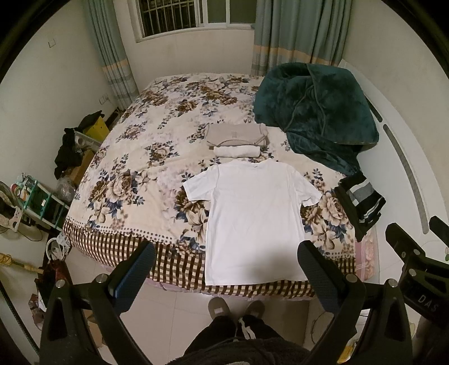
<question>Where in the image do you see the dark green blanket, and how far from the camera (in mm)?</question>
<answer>(314, 109), 865mm</answer>
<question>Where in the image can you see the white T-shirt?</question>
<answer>(252, 216)</answer>
